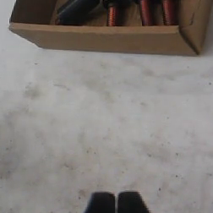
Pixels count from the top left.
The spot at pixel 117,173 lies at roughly 28.6 centimeters from the camera.
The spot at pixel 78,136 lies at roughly 31.3 centimeters from the camera.
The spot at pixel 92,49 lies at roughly 33.0 centimeters from the camera.
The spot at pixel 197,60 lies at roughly 28.6 centimeters from the camera.
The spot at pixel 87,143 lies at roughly 30.7 centimeters from the camera.
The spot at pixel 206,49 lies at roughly 28.5 centimeters from the camera.
